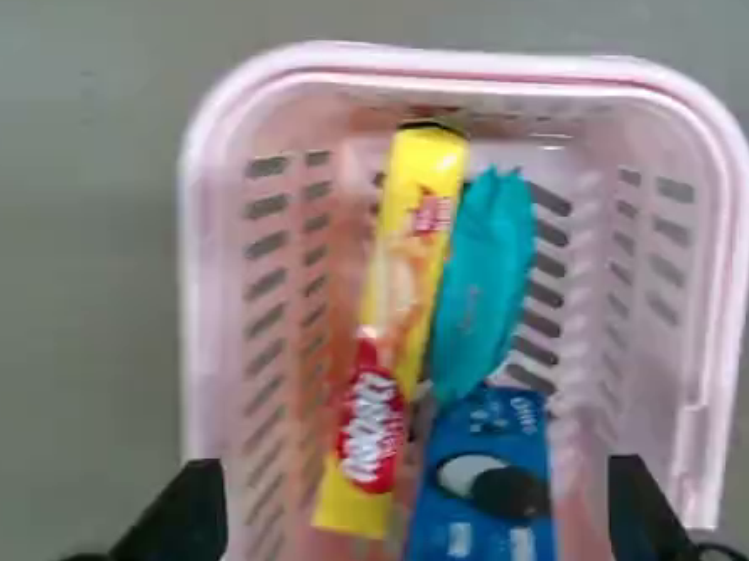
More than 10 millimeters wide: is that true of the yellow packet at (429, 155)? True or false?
True
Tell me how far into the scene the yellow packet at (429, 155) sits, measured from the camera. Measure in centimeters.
27.7
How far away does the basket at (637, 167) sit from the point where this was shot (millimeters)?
310
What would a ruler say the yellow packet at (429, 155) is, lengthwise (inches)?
7.8
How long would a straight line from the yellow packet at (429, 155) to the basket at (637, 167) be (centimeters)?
10.3
